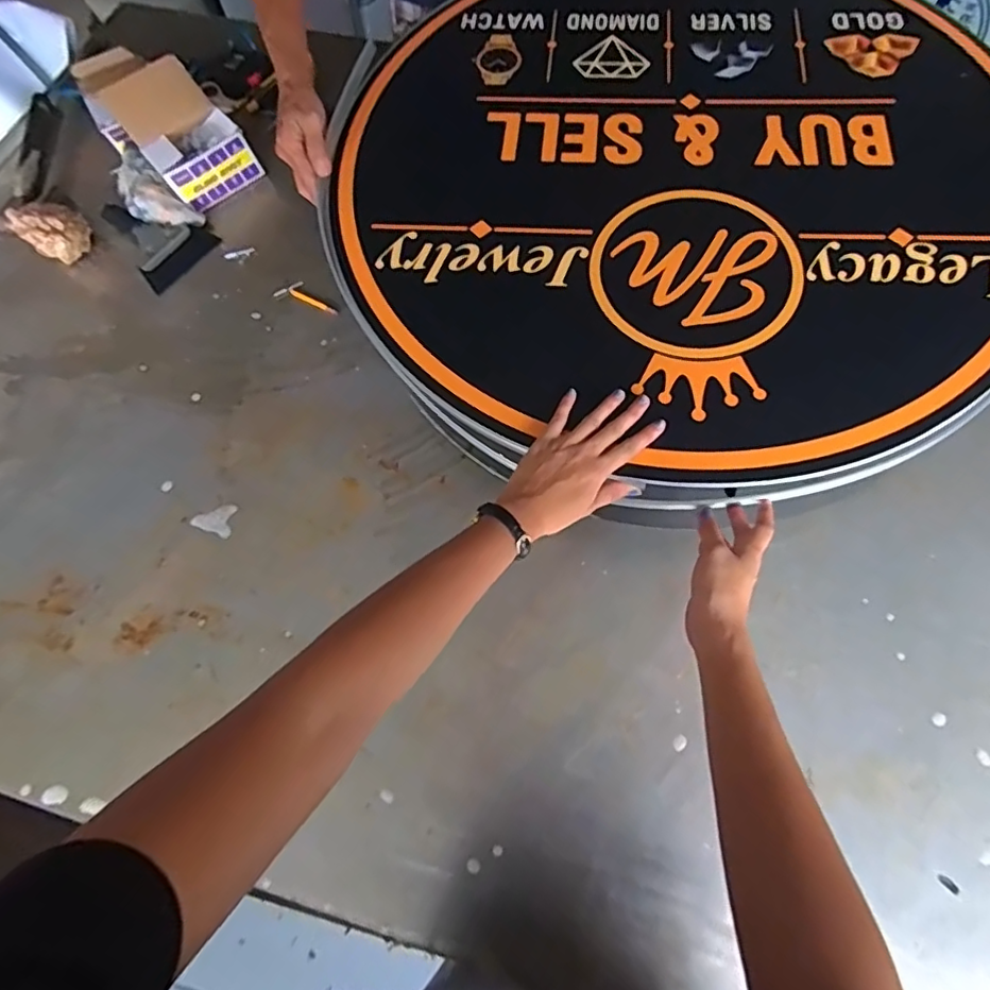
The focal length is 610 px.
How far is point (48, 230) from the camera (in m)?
0.88
